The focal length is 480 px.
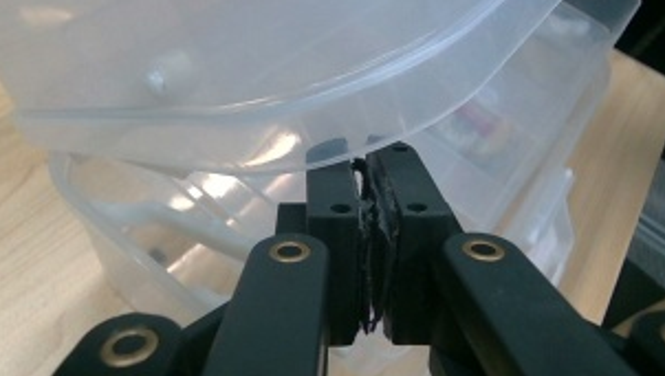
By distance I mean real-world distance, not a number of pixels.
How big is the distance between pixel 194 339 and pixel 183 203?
0.824 ft

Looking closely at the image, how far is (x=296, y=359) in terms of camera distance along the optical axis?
5.5 centimetres

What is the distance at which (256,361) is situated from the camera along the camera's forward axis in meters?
0.055

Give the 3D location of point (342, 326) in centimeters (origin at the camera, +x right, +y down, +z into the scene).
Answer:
(0.2, 2.5, 8.6)

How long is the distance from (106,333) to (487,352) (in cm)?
4.9

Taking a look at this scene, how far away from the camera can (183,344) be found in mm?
62

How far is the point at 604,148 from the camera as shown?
440 mm

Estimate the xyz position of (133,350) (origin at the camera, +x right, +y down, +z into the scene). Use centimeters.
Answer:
(-2.6, 2.1, 6.2)

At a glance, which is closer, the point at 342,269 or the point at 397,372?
the point at 342,269

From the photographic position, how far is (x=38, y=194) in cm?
29.5

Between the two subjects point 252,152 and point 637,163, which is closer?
point 252,152

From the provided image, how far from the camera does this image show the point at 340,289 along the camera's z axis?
8.6cm

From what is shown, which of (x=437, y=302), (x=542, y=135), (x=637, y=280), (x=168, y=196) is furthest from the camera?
(x=637, y=280)

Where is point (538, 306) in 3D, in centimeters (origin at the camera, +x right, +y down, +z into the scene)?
(2.7, 1.6, 6.3)

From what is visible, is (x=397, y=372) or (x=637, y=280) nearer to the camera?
(x=397, y=372)

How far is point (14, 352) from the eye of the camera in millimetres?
242

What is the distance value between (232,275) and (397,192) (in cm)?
22.2

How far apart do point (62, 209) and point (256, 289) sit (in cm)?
27.5

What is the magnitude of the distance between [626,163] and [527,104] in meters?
0.101

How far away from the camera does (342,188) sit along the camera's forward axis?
95 millimetres

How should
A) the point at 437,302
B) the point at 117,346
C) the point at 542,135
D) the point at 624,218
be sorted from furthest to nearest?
the point at 542,135
the point at 624,218
the point at 437,302
the point at 117,346

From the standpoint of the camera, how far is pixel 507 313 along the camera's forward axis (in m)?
0.062

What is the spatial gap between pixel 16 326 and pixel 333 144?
9.25 inches
